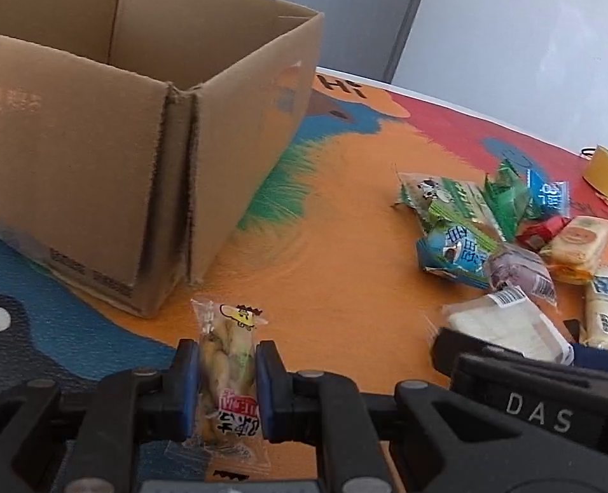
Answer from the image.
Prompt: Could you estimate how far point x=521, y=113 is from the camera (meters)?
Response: about 1.213 meters

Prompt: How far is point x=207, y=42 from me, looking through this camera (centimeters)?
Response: about 29.4 centimeters

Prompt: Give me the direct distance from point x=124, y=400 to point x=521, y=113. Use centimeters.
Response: about 137.0 centimeters

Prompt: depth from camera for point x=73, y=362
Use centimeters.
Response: about 15.1 centimeters

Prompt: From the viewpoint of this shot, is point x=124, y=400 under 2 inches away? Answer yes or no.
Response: no

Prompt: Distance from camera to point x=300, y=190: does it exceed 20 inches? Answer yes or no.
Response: no

